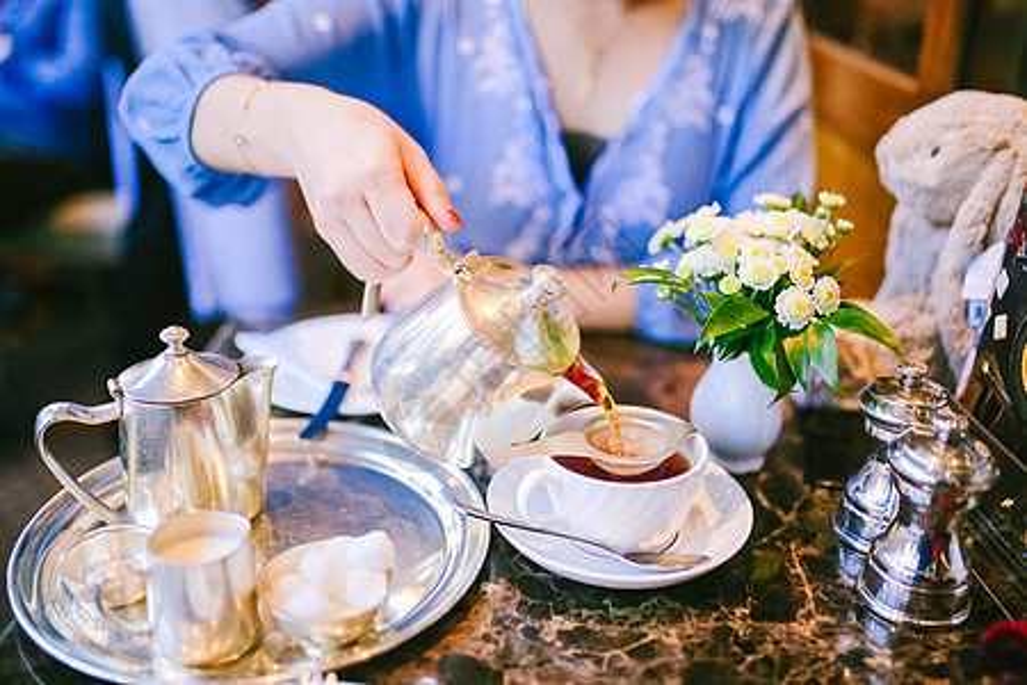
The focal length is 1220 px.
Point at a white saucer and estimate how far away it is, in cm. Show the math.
Pixel: (697, 533)
Edges: (498, 528), (747, 533)
Apparent span = √((747 − 498)² + (533 − 528)²) = 249 px
Real span ≈ 14.8 cm
Depth = focal length × real span / apparent span = 1220 × 14.8 / 249 = 72.5 cm
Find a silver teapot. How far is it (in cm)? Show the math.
Pixel: (179, 434)
Edges: (46, 464), (270, 412)
Apparent span = √((270 − 46)² + (464 − 412)²) = 230 px
Real span ≈ 12.9 cm
Depth = focal length × real span / apparent span = 1220 × 12.9 / 230 = 68.4 cm
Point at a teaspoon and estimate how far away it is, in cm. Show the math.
Pixel: (596, 544)
Edges: (457, 505), (706, 560)
Apparent span = √((706 − 457)² + (560 − 505)²) = 255 px
Real span ≈ 14.3 cm
Depth = focal length × real span / apparent span = 1220 × 14.3 / 255 = 68.4 cm
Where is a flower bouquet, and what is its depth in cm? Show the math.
Pixel: (763, 286)
Edges: (656, 231), (898, 352)
Apparent span = √((898 − 656)² + (352 − 231)²) = 271 px
Real span ≈ 16.5 cm
Depth = focal length × real span / apparent span = 1220 × 16.5 / 271 = 74.3 cm
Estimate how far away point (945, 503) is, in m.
0.640
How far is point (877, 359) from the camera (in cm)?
86.9
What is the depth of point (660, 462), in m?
0.691
